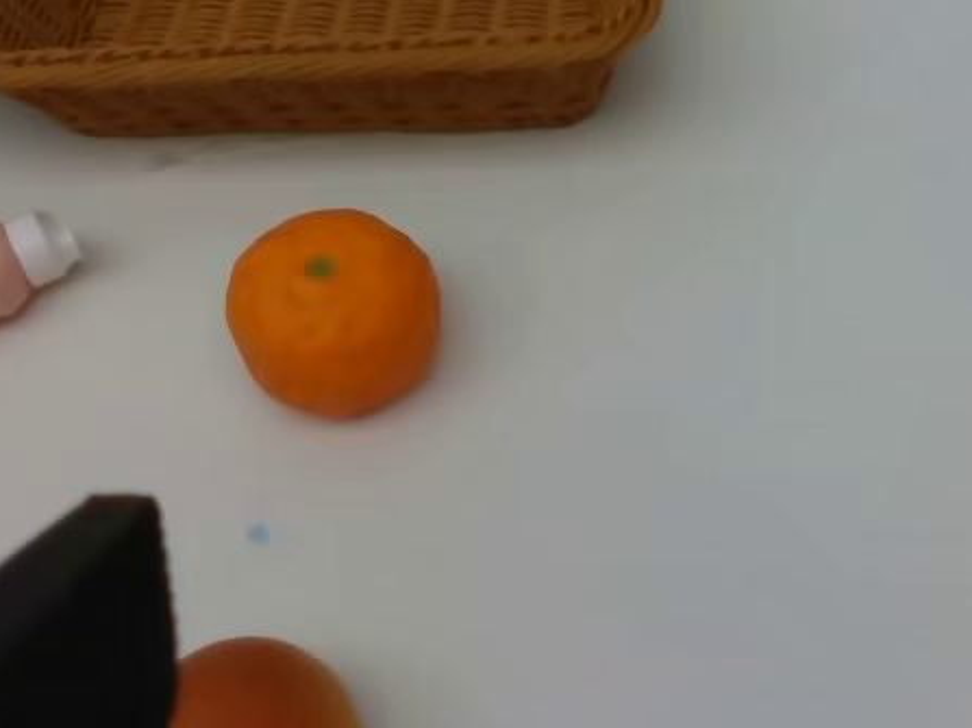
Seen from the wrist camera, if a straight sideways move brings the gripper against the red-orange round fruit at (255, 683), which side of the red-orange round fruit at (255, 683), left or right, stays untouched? Left.
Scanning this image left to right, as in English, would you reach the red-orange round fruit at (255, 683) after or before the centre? Before.
